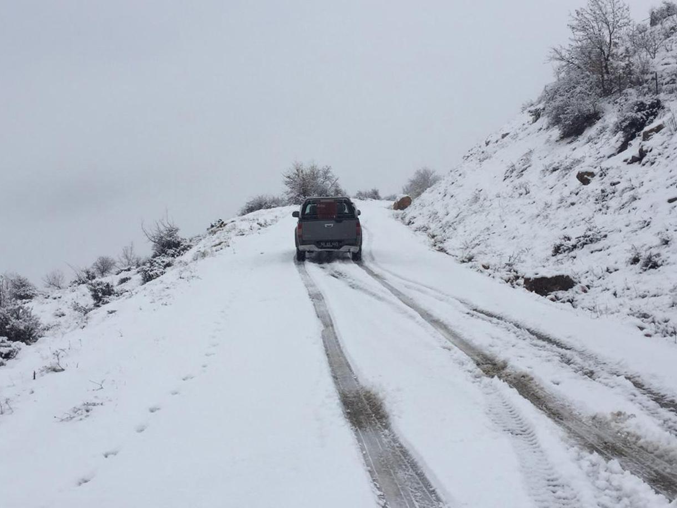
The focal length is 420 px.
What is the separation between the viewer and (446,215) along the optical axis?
17802 millimetres

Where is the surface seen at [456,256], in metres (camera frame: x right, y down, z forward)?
(3.50, 0.07, 12.60)

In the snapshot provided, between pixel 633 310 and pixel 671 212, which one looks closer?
pixel 633 310

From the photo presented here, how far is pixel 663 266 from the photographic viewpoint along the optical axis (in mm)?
6561

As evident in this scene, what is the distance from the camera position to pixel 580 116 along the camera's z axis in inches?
525

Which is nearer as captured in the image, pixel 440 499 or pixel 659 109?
pixel 440 499

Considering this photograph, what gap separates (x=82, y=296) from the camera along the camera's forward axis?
20.5 meters

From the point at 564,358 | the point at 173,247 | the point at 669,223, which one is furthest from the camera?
the point at 173,247

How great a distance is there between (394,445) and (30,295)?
94.8ft

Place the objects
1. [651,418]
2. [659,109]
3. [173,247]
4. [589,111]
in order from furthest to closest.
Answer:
[173,247] → [589,111] → [659,109] → [651,418]

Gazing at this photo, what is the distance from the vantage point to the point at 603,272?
7.37 metres

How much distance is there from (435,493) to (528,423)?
4.14ft

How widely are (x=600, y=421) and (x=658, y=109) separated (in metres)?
9.95

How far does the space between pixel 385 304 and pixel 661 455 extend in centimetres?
514

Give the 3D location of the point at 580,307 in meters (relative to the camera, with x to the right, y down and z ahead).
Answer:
(3.95, 0.87, 6.97)

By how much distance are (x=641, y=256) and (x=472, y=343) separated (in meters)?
3.56

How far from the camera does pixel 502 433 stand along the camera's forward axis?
11.9 ft

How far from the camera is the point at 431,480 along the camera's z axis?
3112 millimetres

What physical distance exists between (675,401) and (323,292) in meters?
6.34

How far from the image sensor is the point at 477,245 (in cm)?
1214

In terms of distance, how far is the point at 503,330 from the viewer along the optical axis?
6.10 m

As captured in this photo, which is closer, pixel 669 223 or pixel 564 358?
pixel 564 358

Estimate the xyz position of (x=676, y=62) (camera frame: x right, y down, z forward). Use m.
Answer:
(9.26, -5.27, 11.79)
